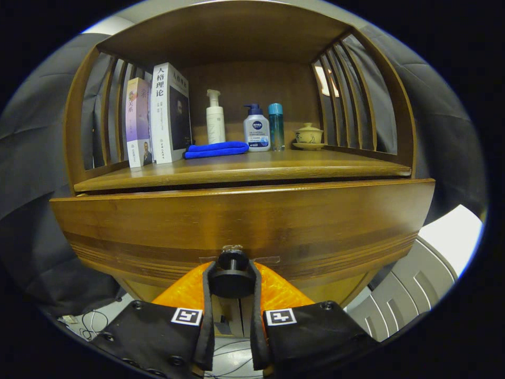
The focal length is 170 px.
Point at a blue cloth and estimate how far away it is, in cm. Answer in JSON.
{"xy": [231, 148], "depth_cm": 34.8}
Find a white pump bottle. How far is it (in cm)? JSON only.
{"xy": [214, 111], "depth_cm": 36.5}
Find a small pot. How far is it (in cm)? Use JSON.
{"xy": [308, 135], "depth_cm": 38.0}
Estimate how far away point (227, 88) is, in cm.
42.6
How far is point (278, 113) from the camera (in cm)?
36.6
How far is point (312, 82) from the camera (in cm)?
39.8
